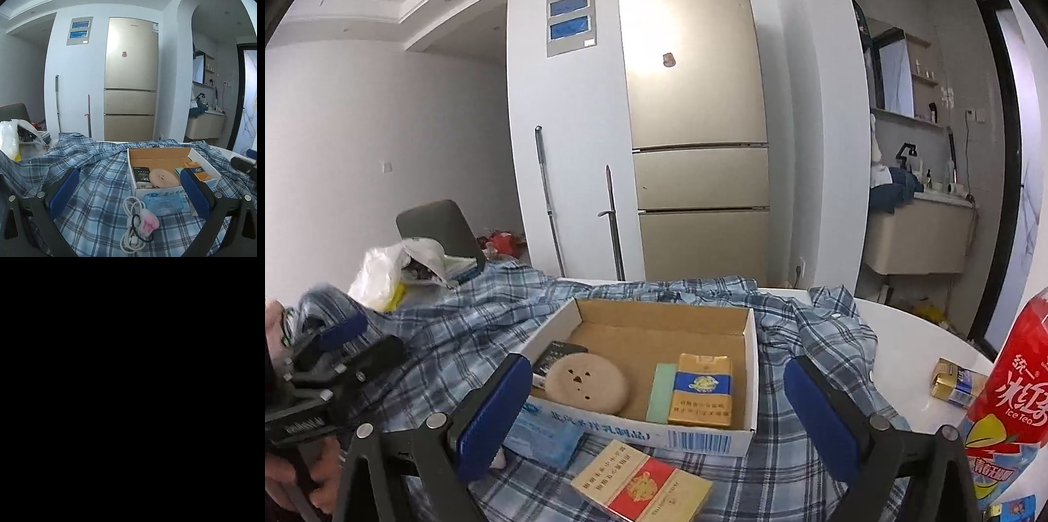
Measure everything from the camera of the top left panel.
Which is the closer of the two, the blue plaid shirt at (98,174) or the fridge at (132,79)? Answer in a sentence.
Of the blue plaid shirt at (98,174) and the fridge at (132,79), the one in front from the camera's view is the blue plaid shirt.

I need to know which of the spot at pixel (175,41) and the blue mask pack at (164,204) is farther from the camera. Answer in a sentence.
Between the blue mask pack at (164,204) and the spot at pixel (175,41), the one that lies farther from the camera is the spot at pixel (175,41).

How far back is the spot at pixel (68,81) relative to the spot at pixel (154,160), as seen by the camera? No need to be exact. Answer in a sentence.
The additional distance from the camera to the spot at pixel (68,81), beyond the spot at pixel (154,160), is 105cm.

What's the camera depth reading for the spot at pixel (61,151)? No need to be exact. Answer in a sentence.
In camera coordinates, the spot at pixel (61,151) has a depth of 35cm.

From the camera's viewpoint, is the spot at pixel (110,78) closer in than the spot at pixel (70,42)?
yes

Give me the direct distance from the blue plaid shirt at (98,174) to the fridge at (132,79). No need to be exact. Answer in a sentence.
The real-world distance between the blue plaid shirt at (98,174) and the fridge at (132,79) is approximately 100cm.

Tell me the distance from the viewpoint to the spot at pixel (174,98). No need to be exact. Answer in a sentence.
Seen from the camera, the spot at pixel (174,98) lies at a depth of 132cm.

